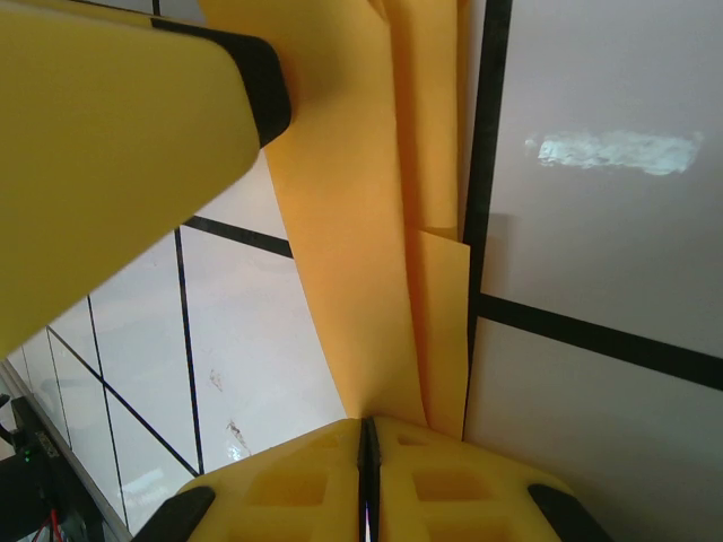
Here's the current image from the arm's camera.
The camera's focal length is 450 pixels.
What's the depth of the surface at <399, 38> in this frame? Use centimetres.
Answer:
6.4
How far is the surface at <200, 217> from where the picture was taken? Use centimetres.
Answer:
12.6
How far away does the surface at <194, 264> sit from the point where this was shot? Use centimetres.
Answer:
13.4
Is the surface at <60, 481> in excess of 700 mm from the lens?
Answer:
No.
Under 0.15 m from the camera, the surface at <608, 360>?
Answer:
Yes.
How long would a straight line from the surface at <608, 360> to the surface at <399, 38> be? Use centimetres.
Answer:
5.4
